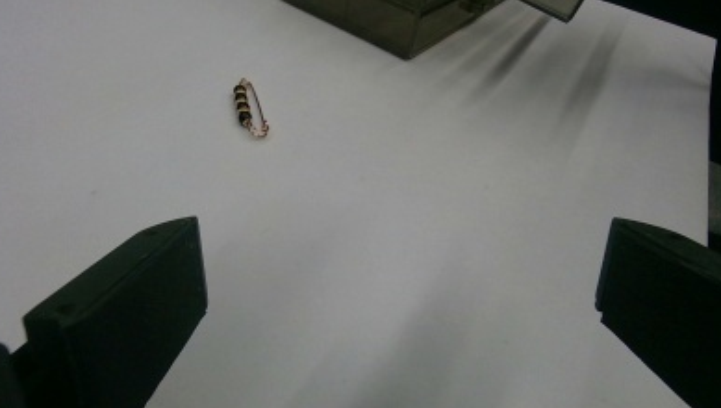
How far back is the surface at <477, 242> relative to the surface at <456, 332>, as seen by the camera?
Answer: About 3.4 centimetres further away.
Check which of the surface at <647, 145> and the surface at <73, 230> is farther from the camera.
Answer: The surface at <647, 145> is further away.
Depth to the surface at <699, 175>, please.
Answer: Depth: 26.5 centimetres.
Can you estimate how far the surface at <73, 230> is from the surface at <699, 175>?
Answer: It's about 36.2 centimetres.
